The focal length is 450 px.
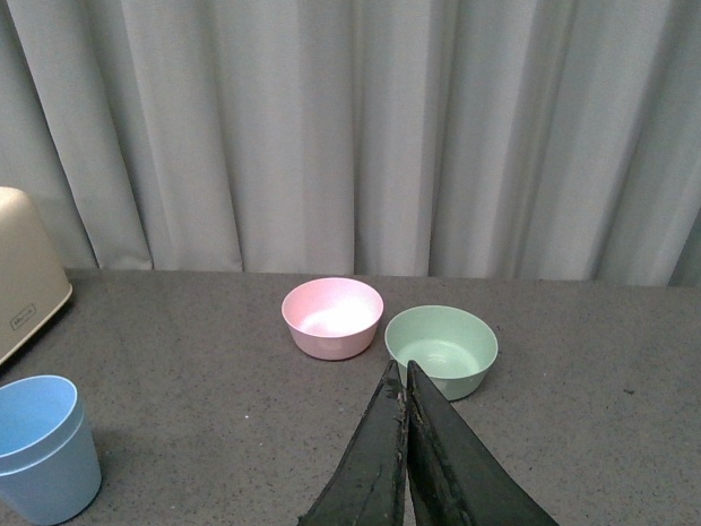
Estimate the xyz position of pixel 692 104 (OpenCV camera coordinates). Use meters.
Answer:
(0.427, -0.198, 0.558)

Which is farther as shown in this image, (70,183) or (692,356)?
(70,183)

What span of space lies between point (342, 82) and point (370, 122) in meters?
0.068

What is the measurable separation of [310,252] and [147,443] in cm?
33.8

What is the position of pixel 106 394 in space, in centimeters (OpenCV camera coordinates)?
(-26.0, 14.0, 47.6)

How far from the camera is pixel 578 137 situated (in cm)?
59.4

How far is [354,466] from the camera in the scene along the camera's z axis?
2.67 inches

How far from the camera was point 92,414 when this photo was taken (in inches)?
17.79

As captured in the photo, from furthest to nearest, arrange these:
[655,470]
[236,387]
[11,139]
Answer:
[11,139], [236,387], [655,470]

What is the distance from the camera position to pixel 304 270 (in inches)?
27.19

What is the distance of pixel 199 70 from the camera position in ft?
1.775

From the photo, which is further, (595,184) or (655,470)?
(595,184)

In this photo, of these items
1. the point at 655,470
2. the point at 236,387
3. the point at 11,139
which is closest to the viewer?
the point at 655,470

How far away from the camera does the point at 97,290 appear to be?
652 mm

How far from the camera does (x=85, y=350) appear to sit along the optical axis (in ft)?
1.770

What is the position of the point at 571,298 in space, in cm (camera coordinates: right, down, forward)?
(31.3, 5.0, 63.2)

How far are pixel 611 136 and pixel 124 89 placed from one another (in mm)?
621

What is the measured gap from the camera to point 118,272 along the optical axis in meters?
0.698

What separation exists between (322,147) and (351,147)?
4.1cm

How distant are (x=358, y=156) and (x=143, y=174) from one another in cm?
30.2

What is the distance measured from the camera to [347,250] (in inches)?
26.54

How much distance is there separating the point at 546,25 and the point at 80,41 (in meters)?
0.543

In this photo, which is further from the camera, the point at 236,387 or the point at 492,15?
the point at 492,15
